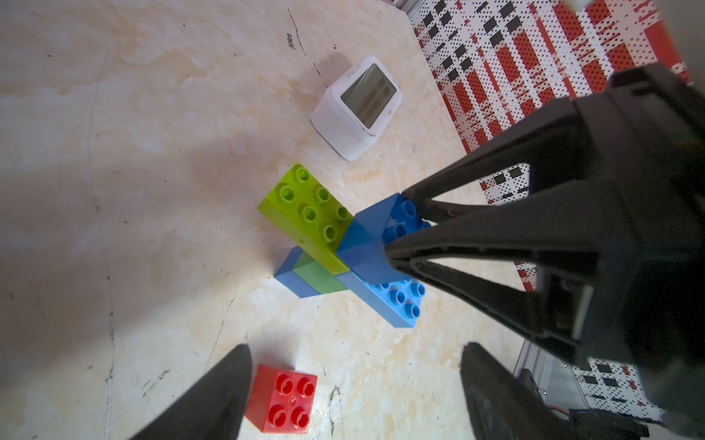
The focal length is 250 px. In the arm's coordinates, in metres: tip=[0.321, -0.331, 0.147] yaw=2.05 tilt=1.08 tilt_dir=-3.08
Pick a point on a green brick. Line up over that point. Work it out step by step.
Green brick: pixel (316, 277)
Going straight down, the gripper lands at: (251, 354)
Gap right in the image ≈ 0.021 m
Gap up in the image ≈ 0.048 m
Image right, in the arm's axes = (cos(yaw), sin(yaw)) = (cos(2.05), sin(2.05)) = (-0.461, 0.887)
Image up, in the arm's axes = (-sin(yaw), cos(yaw)) = (-0.887, -0.461)
Move = gap right * image right + gap up * image up = 0.021 * (-0.461, 0.887) + 0.048 * (-0.887, -0.461) = (-0.052, -0.004) m
Target = tip + move = (0.321, -0.331) + (-0.052, -0.004) = (0.269, -0.335) m
Distance to move = sqrt((-0.052)^2 + (-0.004)^2) = 0.052 m
Lined up before the move (within 0.02 m)? 0.052 >= 0.02, so no
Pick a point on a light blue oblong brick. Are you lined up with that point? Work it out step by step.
Light blue oblong brick: pixel (397, 301)
Going straight down, the gripper lands at: (251, 354)
Gap right in the image ≈ 0.057 m
Gap up in the image ≈ 0.029 m
Image right, in the arm's axes = (cos(yaw), sin(yaw)) = (cos(2.05), sin(2.05)) = (-0.461, 0.887)
Image up, in the arm's axes = (-sin(yaw), cos(yaw)) = (-0.887, -0.461)
Move = gap right * image right + gap up * image up = 0.057 * (-0.461, 0.887) + 0.029 * (-0.887, -0.461) = (-0.052, 0.037) m
Target = tip + move = (0.321, -0.331) + (-0.052, 0.037) = (0.269, -0.294) m
Distance to move = sqrt((-0.052)^2 + 0.037^2) = 0.064 m
Lined up (within 0.02 m)? 0.064 >= 0.02, so no
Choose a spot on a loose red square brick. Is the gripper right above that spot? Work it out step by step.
Loose red square brick: pixel (282, 398)
Going straight down, the gripper lands at: (251, 354)
Gap right in the image ≈ 0.013 m
Gap up in the image ≈ -0.023 m
Image right, in the arm's axes = (cos(yaw), sin(yaw)) = (cos(2.05), sin(2.05)) = (-0.461, 0.887)
Image up, in the arm's axes = (-sin(yaw), cos(yaw)) = (-0.887, -0.461)
Move = gap right * image right + gap up * image up = 0.013 * (-0.461, 0.887) + (-0.023) * (-0.887, -0.461) = (0.014, 0.022) m
Target = tip + move = (0.321, -0.331) + (0.014, 0.022) = (0.335, -0.309) m
Distance to move = sqrt(0.014^2 + 0.022^2) = 0.026 m
Lined up (within 0.02 m)? 0.026 >= 0.02, so no
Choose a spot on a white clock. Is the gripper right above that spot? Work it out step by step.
White clock: pixel (357, 108)
Going straight down, the gripper lands at: (251, 354)
Gap right in the image ≈ 0.058 m
Gap up in the image ≈ 0.233 m
Image right, in the arm's axes = (cos(yaw), sin(yaw)) = (cos(2.05), sin(2.05)) = (-0.461, 0.887)
Image up, in the arm's axes = (-sin(yaw), cos(yaw)) = (-0.887, -0.461)
Move = gap right * image right + gap up * image up = 0.058 * (-0.461, 0.887) + 0.233 * (-0.887, -0.461) = (-0.233, -0.056) m
Target = tip + move = (0.321, -0.331) + (-0.233, -0.056) = (0.088, -0.387) m
Distance to move = sqrt((-0.233)^2 + (-0.056)^2) = 0.240 m
Lined up (within 0.02 m)? 0.240 >= 0.02, so no
